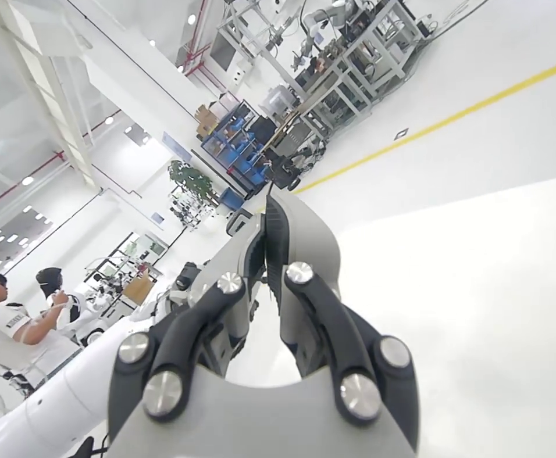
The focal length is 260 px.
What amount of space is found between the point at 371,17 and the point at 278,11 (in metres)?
2.477

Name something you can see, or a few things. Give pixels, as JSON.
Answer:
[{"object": "zip tie", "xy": [269, 191]}]

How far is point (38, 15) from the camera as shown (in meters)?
3.330

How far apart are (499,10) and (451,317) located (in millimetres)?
3800

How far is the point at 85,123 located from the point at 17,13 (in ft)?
8.745

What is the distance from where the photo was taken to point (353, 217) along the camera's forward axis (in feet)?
6.944

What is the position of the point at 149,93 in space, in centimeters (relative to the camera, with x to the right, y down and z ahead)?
(-226.0, -238.6, 426.1)

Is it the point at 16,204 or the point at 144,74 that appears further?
the point at 16,204

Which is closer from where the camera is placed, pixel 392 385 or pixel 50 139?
pixel 392 385

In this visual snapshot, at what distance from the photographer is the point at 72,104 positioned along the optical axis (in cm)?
506.3

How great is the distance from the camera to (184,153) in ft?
15.801

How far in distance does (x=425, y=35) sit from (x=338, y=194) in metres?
2.874

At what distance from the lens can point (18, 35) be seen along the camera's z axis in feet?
11.918

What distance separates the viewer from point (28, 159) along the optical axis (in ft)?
18.809

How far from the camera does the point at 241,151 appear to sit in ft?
15.308

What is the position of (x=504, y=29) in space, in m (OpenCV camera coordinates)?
(2.017, -1.789, 2.307)

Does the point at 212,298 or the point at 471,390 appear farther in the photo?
the point at 471,390

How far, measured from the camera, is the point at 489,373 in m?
0.291
